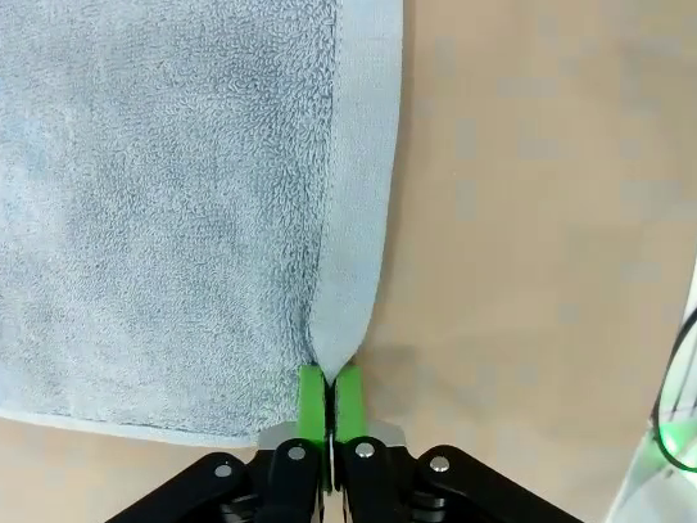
[request] Which is farther from the spot the photo was taken from, the spot at pixel (353, 323) or the spot at pixel (335, 10)? Use a full sentence.
[reply] Measured from the camera, the farther of the spot at pixel (353, 323) and the spot at pixel (335, 10) is the spot at pixel (353, 323).
[request] Which is farther from the spot the photo was taken from, the spot at pixel (353, 80) or the spot at pixel (569, 288)? Use a full sentence.
[reply] Measured from the camera, the farther of the spot at pixel (353, 80) and the spot at pixel (569, 288) is the spot at pixel (569, 288).
[request] i need the depth for the pale blue towel @ (141, 172)
Measure in centimeters. No need to be exact. Use a full sentence.
[reply] Seen from the camera, the pale blue towel @ (141, 172) lies at a depth of 13 cm.
[request] how far is it the spot at pixel (353, 323) to the pale blue towel @ (141, 172)
Measure in centimeters. No need to be exact. Use a full sentence.
[reply] The Euclidean distance from the spot at pixel (353, 323) to the pale blue towel @ (141, 172) measures 8 cm.
[request] distance from the spot at pixel (161, 154) to the spot at pixel (555, 280), in centimeters? No need to be exact. Use a full sentence.
[reply] A straight line from the spot at pixel (161, 154) to the spot at pixel (555, 280) would be 13 cm long.
